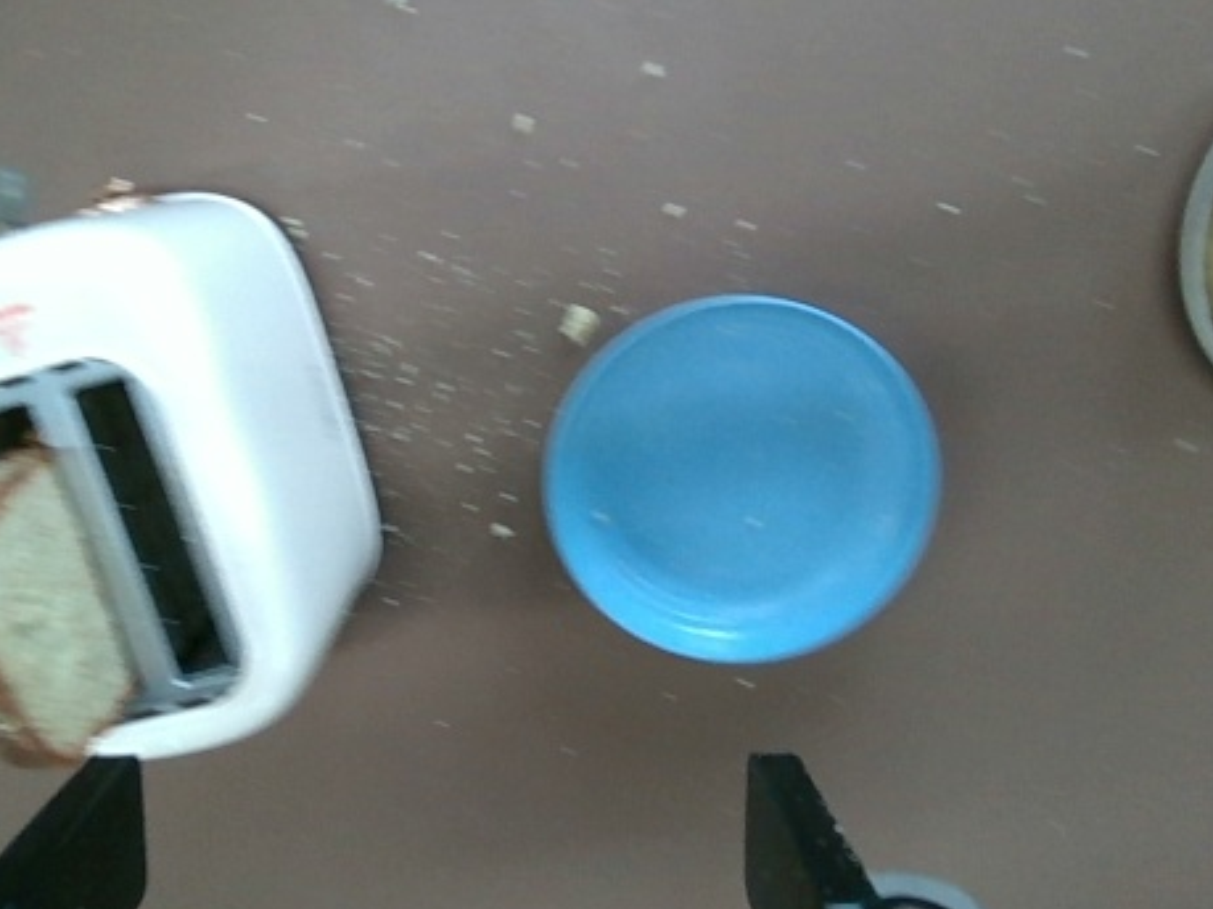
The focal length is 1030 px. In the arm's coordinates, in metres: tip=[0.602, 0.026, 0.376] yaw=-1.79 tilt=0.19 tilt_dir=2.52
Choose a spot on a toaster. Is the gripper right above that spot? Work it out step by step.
Toaster: at (144, 336)
Where the gripper would land: (547, 316)
Gap right in the picture ≈ -0.143 m
Gap up in the picture ≈ 0.026 m
Picture right, in the arm's axes = (cos(yaw), sin(yaw)) = (cos(-1.79), sin(-1.79)) = (-0.217, -0.976)
Picture up, in the arm's axes = (-sin(yaw), cos(yaw)) = (0.976, -0.217)
Move = gap right · picture right + gap up · picture up = -0.143 · (-0.217, -0.976) + 0.026 · (0.976, -0.217) = (0.056, 0.134) m
Target = tip + move = (0.602, 0.026) + (0.056, 0.134) = (0.658, 0.160) m
Length of the move = √(0.056² + 0.134²) = 0.145 m
Lined up (within 0.02 m)? 0.145 ≥ 0.02, so no
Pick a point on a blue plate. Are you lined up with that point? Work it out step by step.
Blue plate: at (743, 455)
Where the gripper would land: (547, 316)
Gap right in the picture ≈ 0.102 m
Gap up in the picture ≈ -0.073 m
Picture right, in the arm's axes = (cos(yaw), sin(yaw)) = (cos(-1.79), sin(-1.79)) = (-0.217, -0.976)
Picture up, in the arm's axes = (-sin(yaw), cos(yaw)) = (0.976, -0.217)
Move = gap right · picture right + gap up · picture up = 0.102 · (-0.217, -0.976) + (-0.073) · (0.976, -0.217) = (-0.093, -0.084) m
Target = tip + move = (0.602, 0.026) + (-0.093, -0.084) = (0.509, -0.058) m
Length of the move = √((-0.093)² + (-0.084)²) = 0.125 m
Lined up (within 0.02 m)? 0.125 ≥ 0.02, so no
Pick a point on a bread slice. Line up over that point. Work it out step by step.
Bread slice: at (33, 654)
Where the gripper would land: (547, 316)
Gap right in the picture ≈ -0.173 m
Gap up in the picture ≈ -0.078 m
Picture right, in the arm's axes = (cos(yaw), sin(yaw)) = (cos(-1.79), sin(-1.79)) = (-0.217, -0.976)
Picture up, in the arm's axes = (-sin(yaw), cos(yaw)) = (0.976, -0.217)
Move = gap right · picture right + gap up · picture up = -0.173 · (-0.217, -0.976) + (-0.078) · (0.976, -0.217) = (-0.039, 0.186) m
Target = tip + move = (0.602, 0.026) + (-0.039, 0.186) = (0.563, 0.212) m
Length of the move = √((-0.039)² + 0.186²) = 0.190 m
Lined up to begin with (within 0.02 m)? 0.190 ≥ 0.02, so no
